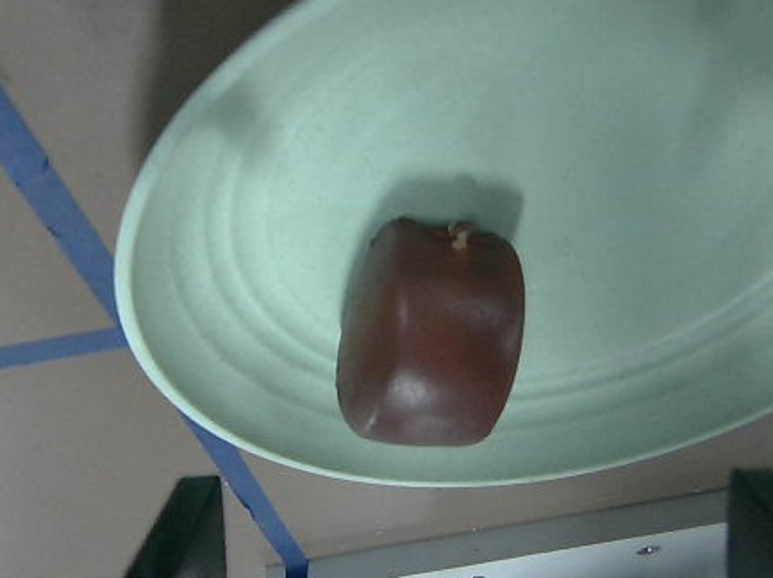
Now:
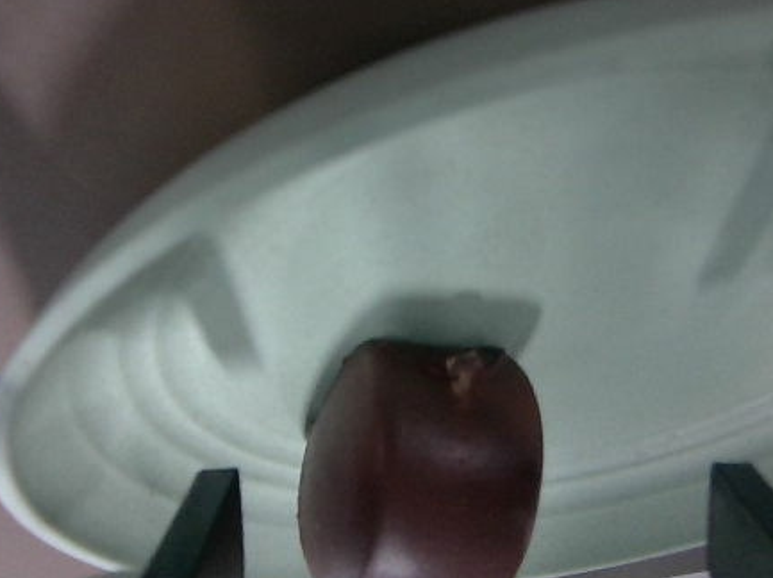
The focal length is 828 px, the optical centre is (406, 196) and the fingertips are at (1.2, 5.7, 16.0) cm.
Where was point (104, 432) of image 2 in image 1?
[188, 290]
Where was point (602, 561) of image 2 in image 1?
[599, 462]
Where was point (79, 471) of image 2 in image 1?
[169, 317]
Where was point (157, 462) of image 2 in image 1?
[226, 334]
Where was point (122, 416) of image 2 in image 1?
[202, 281]
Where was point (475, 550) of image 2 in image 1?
[469, 389]
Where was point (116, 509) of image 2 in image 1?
[194, 360]
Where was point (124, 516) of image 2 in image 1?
[201, 369]
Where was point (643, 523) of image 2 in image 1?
[631, 428]
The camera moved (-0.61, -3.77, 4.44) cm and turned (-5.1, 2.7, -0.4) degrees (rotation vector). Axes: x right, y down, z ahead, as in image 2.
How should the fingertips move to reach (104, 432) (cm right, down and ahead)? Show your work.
Same point in image 1: (188, 290)
Lens distortion: small
Without the rotation = (188, 290) rotated by (5.1, -2.7, 0.4) degrees = (147, 215)
Shift in y = 215 - 432 = -217 px
Pixels from centre = 215 - 196 = 19 px
Depth = (focal length · move down - pixels from centre · move ahead) / shift = (828 · (-3.77) - 19 · 4.44) / (-217) = (-3121.56 - 84.36) / (-217) = -3205.92 / (-217) = 14.8 cm
Right of the camera = (x - centre x) · depth / focal length = (104 - 406) · 14.8 / 828 = -5.4 cm
Down from the camera = (y - centre y) · depth / focal length = (432 - 196) · 14.8 / 828 = 4.2 cm
Offset = (right, down, depth) - fingertips = (-5.4, 4.2, 14.8) - (1.2, 5.7, 16.0) = (-6.6, -1.5, -1.2) cm
Between the fingers? no
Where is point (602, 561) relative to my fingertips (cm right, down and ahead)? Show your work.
Same point in image 1: (599, 462)
Lens distortion: small
Without the rotation = (599, 462) rotated by (5.1, -2.7, 0.4) degrees = (553, 382)
Shift in y = 382 - 561 = -179 px
Pixels from centre = 382 - 196 = 186 px
Depth = (focal length · move down - pixels from centre · move ahead) / shift = (828 · (-3.77) - 186 · 4.44) / (-179) = (-3121.56 - 825.84) / (-179) = -3947.4 / (-179) = 22.1 cm
Right of the camera = (x - centre x) · depth / focal length = (602 - 406) · 22.1 / 828 = 5.2 cm
Down from the camera = (y - centre y) · depth / focal length = (561 - 196) · 22.1 / 828 = 9.7 cm
Offset = (right, down, depth) - fingertips = (5.2, 9.7, 22.1) - (1.2, 5.7, 16.0) = (4.0, 4.0, 6.1) cm
Between the fingers? no
